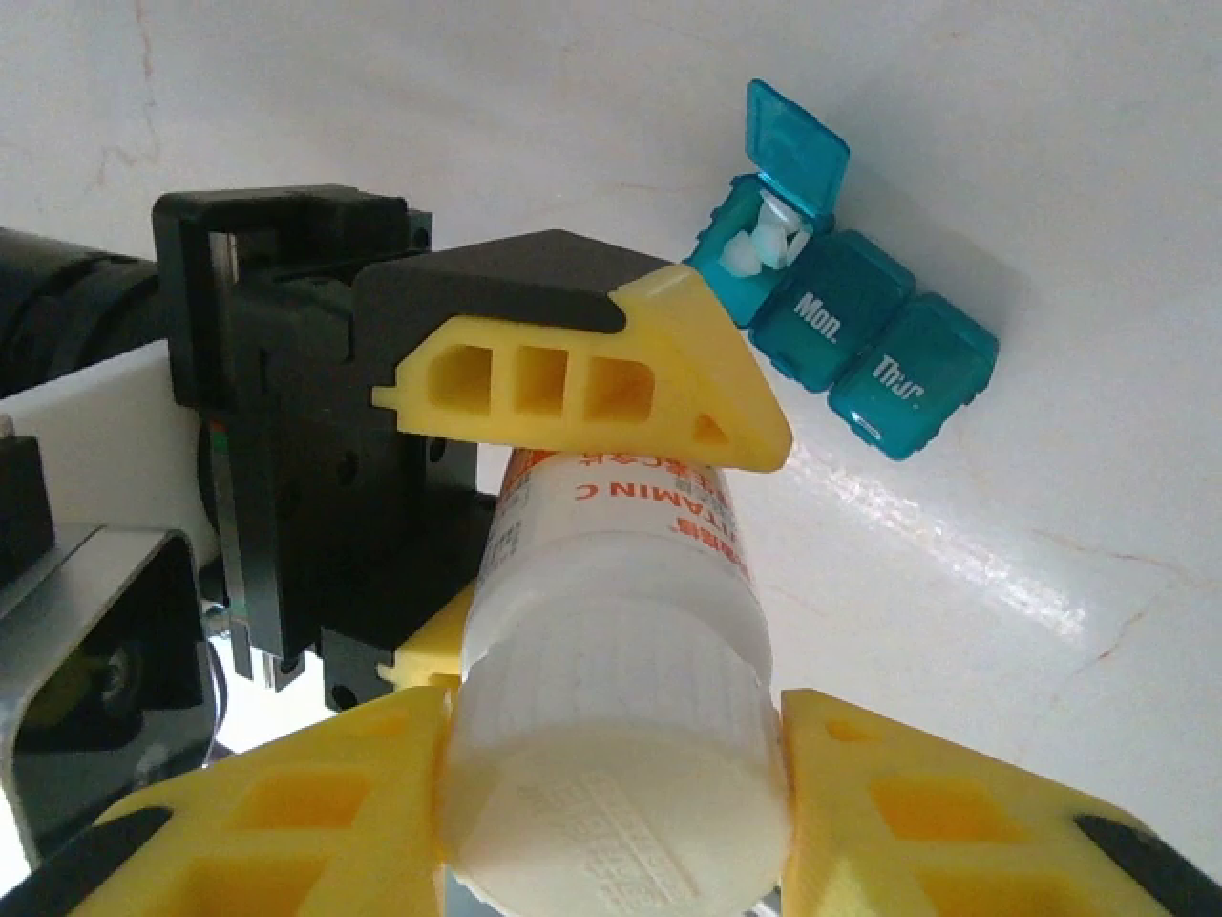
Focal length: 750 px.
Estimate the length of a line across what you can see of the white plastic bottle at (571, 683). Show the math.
Real span: about 3.4 cm
Opposite edges: (464, 683), (768, 683)
Span in the image = 768 - 464 = 304 px
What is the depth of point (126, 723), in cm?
9.3
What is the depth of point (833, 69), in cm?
20.0
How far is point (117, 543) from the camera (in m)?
0.097
